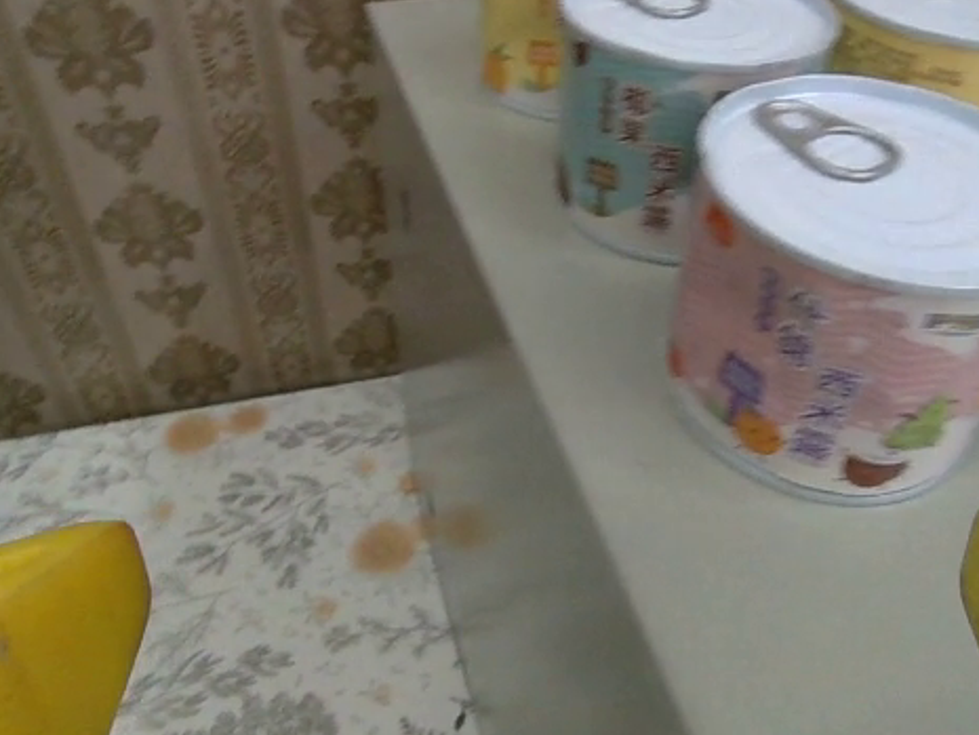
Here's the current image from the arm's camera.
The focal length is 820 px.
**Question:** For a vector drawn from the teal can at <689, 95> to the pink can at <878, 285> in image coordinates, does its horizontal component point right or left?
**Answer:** right

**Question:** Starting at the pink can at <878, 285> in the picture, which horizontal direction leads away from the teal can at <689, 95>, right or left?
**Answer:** right

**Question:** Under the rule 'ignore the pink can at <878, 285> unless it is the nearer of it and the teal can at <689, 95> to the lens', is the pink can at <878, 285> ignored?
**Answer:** no

